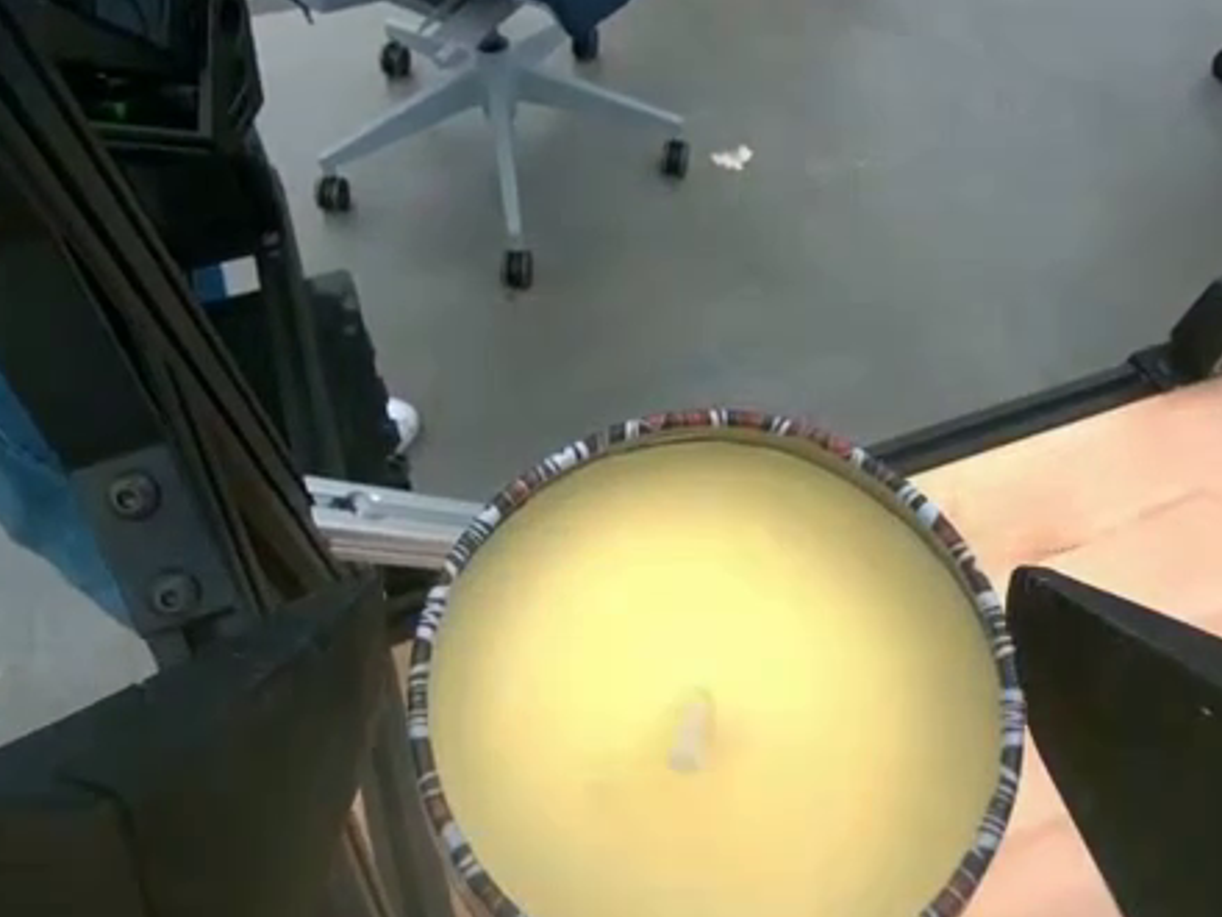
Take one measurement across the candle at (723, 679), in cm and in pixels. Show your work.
Actual span ≈ 5.9 cm
Edges: (409, 679), (1015, 679)
Span in pixels = 1015 - 409 = 606 px
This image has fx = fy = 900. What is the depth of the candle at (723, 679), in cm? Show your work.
Distance from the camera = focal length * actual span / span in pixels = 900 * 5.9 / 606 = 8.8 cm
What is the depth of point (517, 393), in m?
1.451
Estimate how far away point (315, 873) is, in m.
0.082
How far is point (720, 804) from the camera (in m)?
0.089
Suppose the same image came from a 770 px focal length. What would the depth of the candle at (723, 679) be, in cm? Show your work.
Distance from the camera = focal length * actual span / span in pixels = 770 * 5.9 / 606 = 7.5 cm
